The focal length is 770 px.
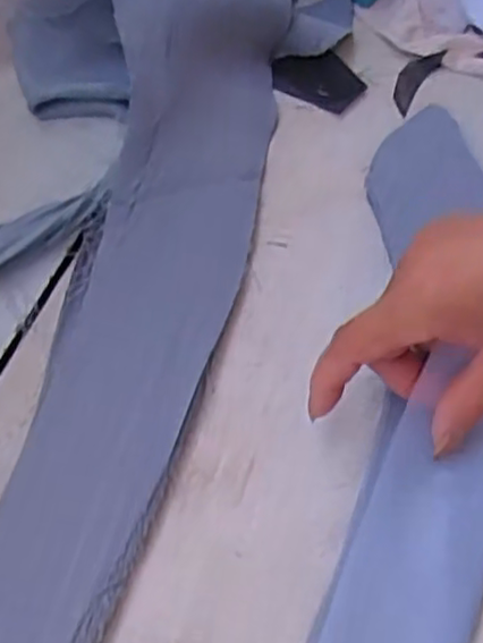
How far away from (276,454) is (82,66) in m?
0.237

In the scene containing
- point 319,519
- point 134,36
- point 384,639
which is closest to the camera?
point 384,639

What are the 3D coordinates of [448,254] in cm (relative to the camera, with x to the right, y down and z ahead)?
(7.8, -2.5, 28.0)

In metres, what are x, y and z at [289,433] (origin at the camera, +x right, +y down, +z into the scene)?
(0.023, 0.050, 0.343)

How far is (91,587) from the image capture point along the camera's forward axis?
315mm

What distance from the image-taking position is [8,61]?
44.0 centimetres

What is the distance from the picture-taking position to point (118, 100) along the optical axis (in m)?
0.425

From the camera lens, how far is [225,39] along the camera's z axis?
16.37 inches

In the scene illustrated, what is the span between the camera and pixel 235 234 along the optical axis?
384 mm

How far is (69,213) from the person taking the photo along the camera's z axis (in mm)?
392

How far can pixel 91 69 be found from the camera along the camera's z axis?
0.429 metres

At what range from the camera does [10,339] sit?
0.380m

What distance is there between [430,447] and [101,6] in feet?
0.936

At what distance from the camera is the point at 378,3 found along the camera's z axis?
1.449 ft

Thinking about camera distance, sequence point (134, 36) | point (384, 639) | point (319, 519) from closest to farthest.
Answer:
1. point (384, 639)
2. point (319, 519)
3. point (134, 36)

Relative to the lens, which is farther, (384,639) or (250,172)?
(250,172)

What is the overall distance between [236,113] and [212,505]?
0.204 meters

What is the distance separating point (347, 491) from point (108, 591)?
4.13 inches

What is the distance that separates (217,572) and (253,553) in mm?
16

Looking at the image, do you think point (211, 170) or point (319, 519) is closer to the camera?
point (319, 519)

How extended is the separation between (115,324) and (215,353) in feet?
0.154

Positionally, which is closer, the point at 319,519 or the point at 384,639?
the point at 384,639

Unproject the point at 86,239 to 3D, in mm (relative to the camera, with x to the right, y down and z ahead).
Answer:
(-72, -39, 382)
